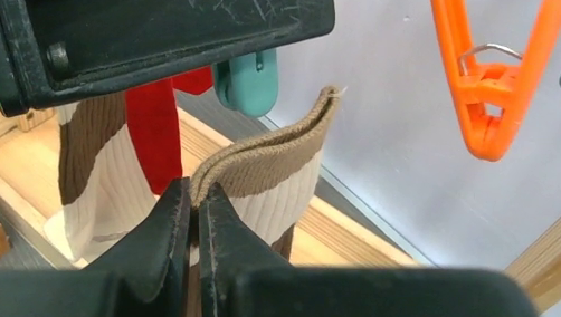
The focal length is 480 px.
### quick check: the tan-and-brown striped sock at (283, 171) or the surface at (388, 157) closer to cam?
The tan-and-brown striped sock at (283, 171).

### quick check: the surface at (524, 8) or the surface at (531, 232) closer to cam?
The surface at (524, 8).

### quick check: the surface at (551, 105) or the surface at (374, 97) closer to cam?
The surface at (551, 105).

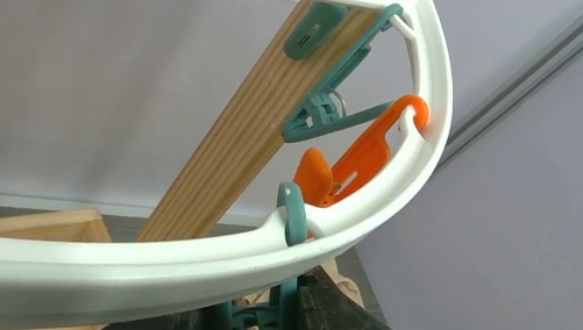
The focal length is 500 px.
### quick check: the surface at (434, 287) or the surface at (27, 148) closer to cam?
The surface at (27, 148).

### quick check: the surface at (352, 212) or the surface at (546, 34) closer to cam?
The surface at (352, 212).

### quick check: the surface at (469, 150) or the surface at (171, 137) closer to cam?
The surface at (171, 137).

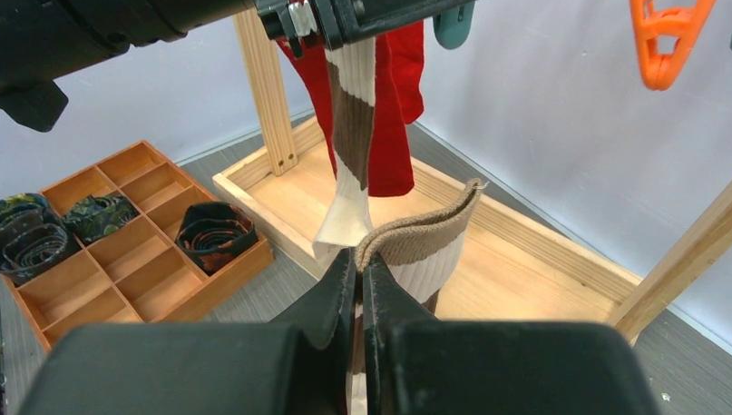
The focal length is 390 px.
### quick check: the tan-and-brown sock at (421, 248) or the red sock at (394, 125) closer to cam?
The tan-and-brown sock.

### quick check: the surface at (33, 336) or the surface at (421, 399) closer to cam?
The surface at (421, 399).

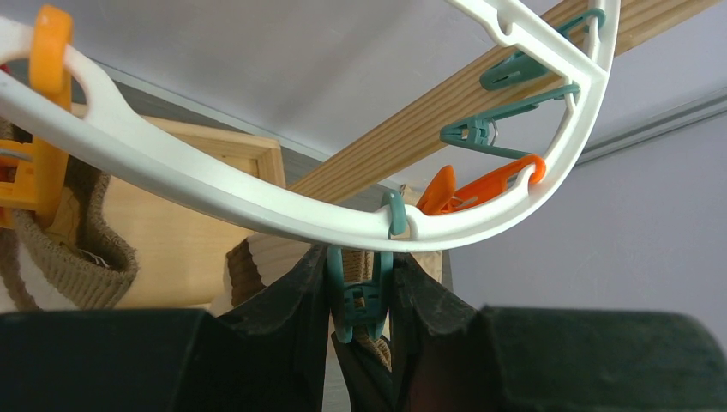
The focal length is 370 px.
### quick check: the teal clip at (360, 300) or the surface at (34, 119) closer to cam?
The surface at (34, 119).

